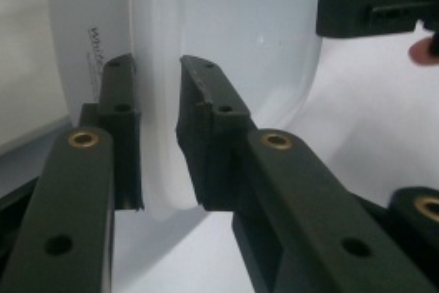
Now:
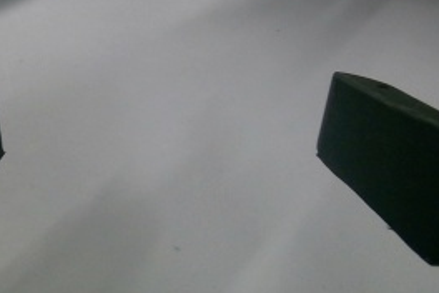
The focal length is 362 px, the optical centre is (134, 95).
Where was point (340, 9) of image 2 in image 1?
out of view
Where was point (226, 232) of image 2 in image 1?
out of view
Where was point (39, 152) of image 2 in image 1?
out of view
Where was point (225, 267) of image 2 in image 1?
out of view
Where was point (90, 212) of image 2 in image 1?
out of view
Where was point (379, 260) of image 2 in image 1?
out of view
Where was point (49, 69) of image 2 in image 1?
out of view
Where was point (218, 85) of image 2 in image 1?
out of view
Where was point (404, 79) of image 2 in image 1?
out of view
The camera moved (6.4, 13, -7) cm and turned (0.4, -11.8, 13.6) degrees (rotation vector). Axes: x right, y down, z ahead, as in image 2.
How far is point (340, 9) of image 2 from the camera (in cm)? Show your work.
Match in image 1: out of view, so can't triangulate
Estimated depth ≈ 22.7 cm
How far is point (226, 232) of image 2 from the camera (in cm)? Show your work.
Match in image 1: out of view, so can't triangulate
Estimated depth ≈ 13.7 cm
